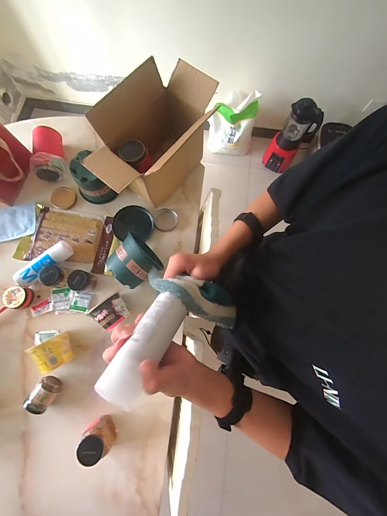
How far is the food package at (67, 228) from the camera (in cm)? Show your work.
Opposite edges: (12, 256), (111, 273)
Actual size ~ 31.8 cm
Size in pixels = sqrt((111 - 12)**2 + (273 - 256)**2) = 100 px
Focal length ~ 230 px
Depth = focal length * actual size / size in pixels = 230 * 31.8 / 100 = 73.1 cm
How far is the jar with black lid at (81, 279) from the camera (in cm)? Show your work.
Opposite edges: (66, 281), (96, 281)
Actual size ~ 8.7 cm
Size in pixels = 96 - 66 = 30 px
Depth = focal length * actual size / size in pixels = 230 * 8.7 / 30 = 66.7 cm
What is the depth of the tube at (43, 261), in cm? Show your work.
Opposite edges: (16, 283), (69, 245)
Actual size ~ 19.7 cm
Size in pixels = sqrt((69 - 16)**2 + (283 - 245)**2) = 65 px
Depth = focal length * actual size / size in pixels = 230 * 19.7 / 65 = 69.7 cm
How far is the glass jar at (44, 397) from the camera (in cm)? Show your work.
Opposite edges: (55, 376), (30, 413)
Actual size ~ 11.6 cm
Size in pixels = sqrt((55 - 30)**2 + (413 - 376)**2) = 45 px
Depth = focal length * actual size / size in pixels = 230 * 11.6 / 45 = 59.3 cm
